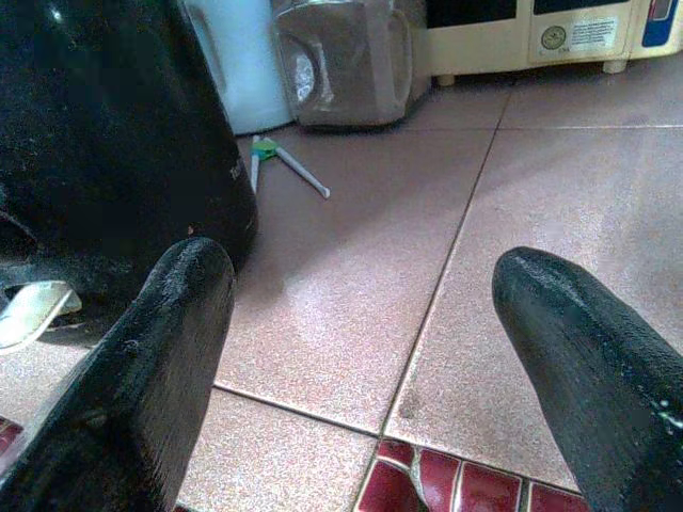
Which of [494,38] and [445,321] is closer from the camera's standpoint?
[445,321]

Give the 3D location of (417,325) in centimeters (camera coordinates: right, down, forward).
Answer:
(3.4, 3.2, 19.6)

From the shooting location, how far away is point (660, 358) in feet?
0.197

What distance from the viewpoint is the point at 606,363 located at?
0.209ft

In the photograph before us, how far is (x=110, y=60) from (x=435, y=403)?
0.624 feet

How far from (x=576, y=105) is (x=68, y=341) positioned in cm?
40.4

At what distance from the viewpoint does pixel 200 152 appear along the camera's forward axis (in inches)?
8.61

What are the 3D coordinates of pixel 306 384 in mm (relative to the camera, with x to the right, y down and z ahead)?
(-15, 55, 181)

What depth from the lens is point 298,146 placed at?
1.300ft

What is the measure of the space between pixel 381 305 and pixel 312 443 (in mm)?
75

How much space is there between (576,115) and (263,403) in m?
0.327

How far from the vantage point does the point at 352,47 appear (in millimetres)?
343

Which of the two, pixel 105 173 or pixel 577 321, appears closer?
pixel 577 321

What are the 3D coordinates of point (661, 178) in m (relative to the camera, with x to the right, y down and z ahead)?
(0.189, -0.046, 0.253)

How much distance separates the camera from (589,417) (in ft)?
0.224

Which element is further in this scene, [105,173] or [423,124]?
[423,124]

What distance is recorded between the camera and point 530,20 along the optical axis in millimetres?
373

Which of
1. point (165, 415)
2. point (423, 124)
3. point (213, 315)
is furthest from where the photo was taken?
point (423, 124)

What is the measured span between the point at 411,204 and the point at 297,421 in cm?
16.2

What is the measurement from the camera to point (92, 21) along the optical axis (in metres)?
0.167

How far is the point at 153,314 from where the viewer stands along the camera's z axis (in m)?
0.070

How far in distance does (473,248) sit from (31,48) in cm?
21.2

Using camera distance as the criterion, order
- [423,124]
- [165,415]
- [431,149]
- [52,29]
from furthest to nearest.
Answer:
[423,124] → [431,149] → [52,29] → [165,415]
